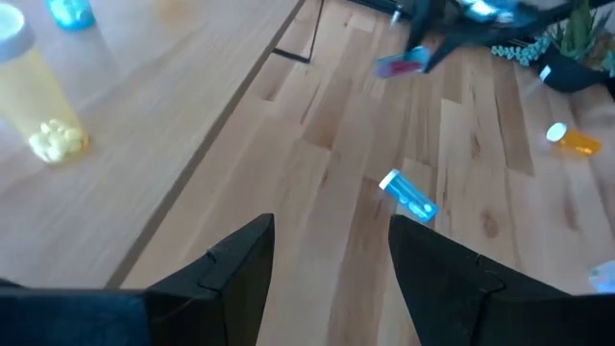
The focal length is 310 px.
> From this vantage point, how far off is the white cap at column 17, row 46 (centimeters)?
10.1 centimetres
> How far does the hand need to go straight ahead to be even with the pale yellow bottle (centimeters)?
2.7 centimetres
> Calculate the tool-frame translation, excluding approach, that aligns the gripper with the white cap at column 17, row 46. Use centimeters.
10.6 centimetres to the left, 6.1 centimetres up
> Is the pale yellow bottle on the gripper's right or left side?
Left
